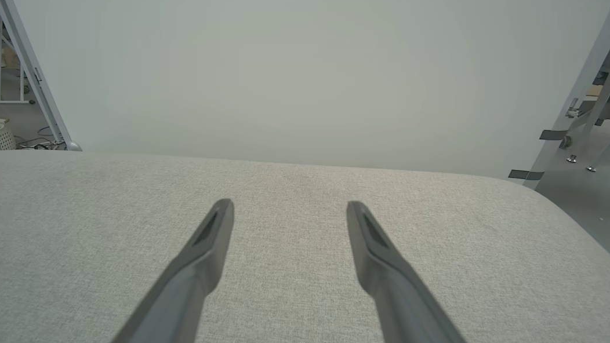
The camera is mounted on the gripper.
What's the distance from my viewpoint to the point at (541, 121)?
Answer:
~57.4 cm.
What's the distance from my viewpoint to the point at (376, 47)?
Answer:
~54.4 cm.
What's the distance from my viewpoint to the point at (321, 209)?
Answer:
~35.7 cm.
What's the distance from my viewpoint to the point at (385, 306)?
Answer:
~7.3 cm.
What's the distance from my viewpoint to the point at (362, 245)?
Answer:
~8.7 cm.
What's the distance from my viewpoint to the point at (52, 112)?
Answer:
~71.3 cm.
